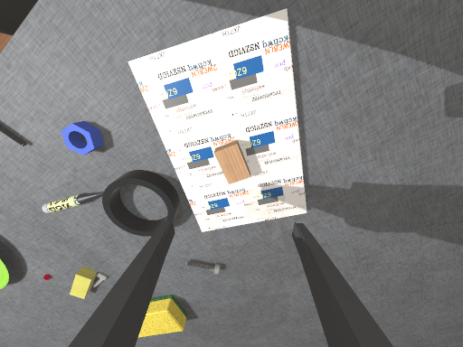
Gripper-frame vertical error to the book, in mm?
Move 76 mm up.
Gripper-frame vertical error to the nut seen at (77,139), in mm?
Move 41 mm up.
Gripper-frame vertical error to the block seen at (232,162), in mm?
Move 24 mm up.
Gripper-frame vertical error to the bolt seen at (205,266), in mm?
Move 175 mm down.
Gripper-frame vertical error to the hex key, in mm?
Move 222 mm down.
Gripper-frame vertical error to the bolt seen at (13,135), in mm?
Move 45 mm up.
